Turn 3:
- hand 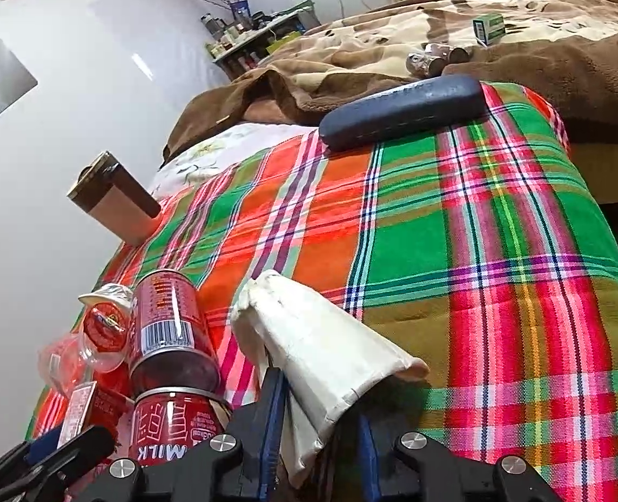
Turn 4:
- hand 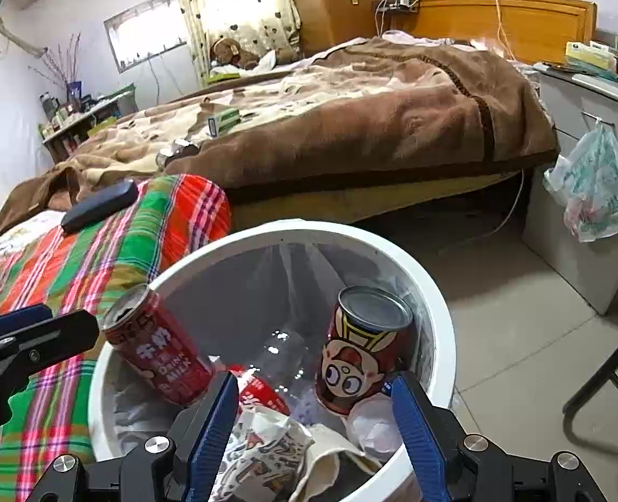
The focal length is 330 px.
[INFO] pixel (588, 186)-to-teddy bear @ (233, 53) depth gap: 66 inches
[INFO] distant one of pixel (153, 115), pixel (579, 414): pixel (153, 115)
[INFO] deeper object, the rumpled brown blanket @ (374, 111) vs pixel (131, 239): the rumpled brown blanket @ (374, 111)
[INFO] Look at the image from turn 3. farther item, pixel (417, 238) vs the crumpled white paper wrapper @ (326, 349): pixel (417, 238)
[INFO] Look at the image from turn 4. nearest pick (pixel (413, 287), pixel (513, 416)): pixel (413, 287)
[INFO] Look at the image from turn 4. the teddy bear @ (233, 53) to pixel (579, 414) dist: 111 inches
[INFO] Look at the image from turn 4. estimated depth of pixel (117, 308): 8 inches
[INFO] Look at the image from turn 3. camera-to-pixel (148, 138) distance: 60 inches
